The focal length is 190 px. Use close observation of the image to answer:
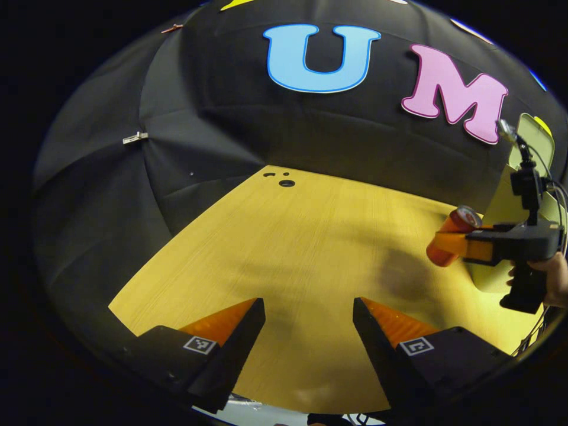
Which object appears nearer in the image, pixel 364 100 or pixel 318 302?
pixel 318 302

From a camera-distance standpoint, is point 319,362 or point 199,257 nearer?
point 319,362

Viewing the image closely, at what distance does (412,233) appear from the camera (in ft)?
1.384

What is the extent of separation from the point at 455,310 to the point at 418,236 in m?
0.252

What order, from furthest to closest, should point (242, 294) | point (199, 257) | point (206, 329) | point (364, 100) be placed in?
point (364, 100)
point (199, 257)
point (242, 294)
point (206, 329)

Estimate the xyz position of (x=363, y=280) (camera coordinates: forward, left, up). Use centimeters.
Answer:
(31.0, -14.2, -14.0)

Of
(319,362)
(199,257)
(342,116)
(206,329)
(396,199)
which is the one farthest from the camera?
(396,199)

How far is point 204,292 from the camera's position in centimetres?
28.4

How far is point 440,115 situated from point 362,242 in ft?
1.596

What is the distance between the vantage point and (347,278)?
31.8 centimetres

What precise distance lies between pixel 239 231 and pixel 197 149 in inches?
18.95

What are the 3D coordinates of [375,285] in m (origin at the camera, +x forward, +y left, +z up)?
(0.297, -0.161, -0.151)

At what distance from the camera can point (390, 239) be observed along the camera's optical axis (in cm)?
40.6

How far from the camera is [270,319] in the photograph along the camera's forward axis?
250 mm

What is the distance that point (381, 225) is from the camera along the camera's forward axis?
17.93 inches

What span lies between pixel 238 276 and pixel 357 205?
0.402 m

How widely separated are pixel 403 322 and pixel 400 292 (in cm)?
25.0

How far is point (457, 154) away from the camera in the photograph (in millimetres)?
389

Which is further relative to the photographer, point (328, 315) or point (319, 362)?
point (328, 315)

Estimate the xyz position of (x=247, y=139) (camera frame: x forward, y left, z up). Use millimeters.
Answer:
(691, 153, 323)

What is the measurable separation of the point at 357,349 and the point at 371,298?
0.109 metres

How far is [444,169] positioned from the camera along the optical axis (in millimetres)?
456

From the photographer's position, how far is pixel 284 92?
0.494 meters
